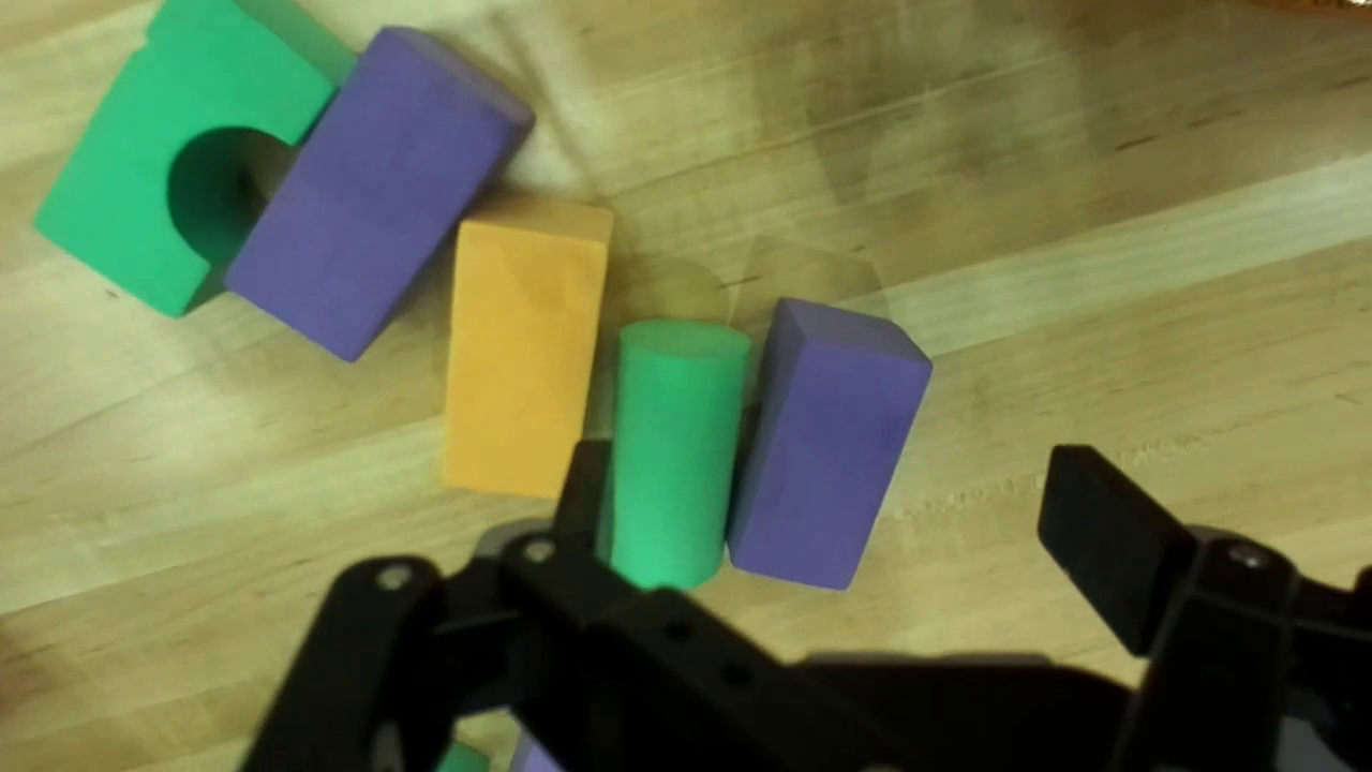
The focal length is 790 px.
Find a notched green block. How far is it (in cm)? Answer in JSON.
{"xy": [160, 117], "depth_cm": 18.5}
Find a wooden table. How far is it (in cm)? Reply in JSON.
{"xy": [1180, 374], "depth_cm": 25.4}
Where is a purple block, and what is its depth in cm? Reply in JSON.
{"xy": [830, 444], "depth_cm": 21.0}
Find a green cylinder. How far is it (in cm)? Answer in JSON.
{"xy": [677, 460], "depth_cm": 21.3}
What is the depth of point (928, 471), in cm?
26.3
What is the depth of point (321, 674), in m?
0.088
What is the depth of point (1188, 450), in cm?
26.4
